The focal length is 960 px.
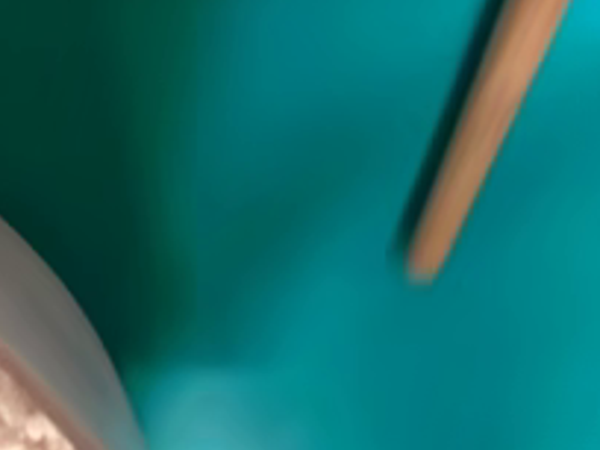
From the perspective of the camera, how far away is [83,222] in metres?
0.10

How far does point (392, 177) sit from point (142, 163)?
0.03 m

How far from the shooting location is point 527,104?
0.354 ft

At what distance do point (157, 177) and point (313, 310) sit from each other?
25mm

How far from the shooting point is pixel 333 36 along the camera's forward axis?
10.3 centimetres

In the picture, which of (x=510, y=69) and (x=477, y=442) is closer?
(x=510, y=69)

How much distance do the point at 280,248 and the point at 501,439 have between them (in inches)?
1.56

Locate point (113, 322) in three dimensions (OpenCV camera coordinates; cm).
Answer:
(-2.2, 1.1, 11.0)

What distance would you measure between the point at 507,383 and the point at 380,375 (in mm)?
16

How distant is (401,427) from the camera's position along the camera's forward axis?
12.1cm

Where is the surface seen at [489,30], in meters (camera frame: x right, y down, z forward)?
(0.019, -0.020, 0.104)

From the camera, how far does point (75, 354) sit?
9.5 centimetres

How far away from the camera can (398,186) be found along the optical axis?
110 millimetres

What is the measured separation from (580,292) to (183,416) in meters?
0.05

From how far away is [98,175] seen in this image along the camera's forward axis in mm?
104

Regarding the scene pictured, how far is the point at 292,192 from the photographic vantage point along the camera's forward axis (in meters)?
0.11

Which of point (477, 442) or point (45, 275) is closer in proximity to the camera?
point (45, 275)

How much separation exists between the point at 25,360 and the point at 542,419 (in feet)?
0.23

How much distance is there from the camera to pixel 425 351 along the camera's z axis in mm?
117

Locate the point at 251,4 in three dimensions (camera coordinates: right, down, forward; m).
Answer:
(-0.005, -0.022, 0.100)
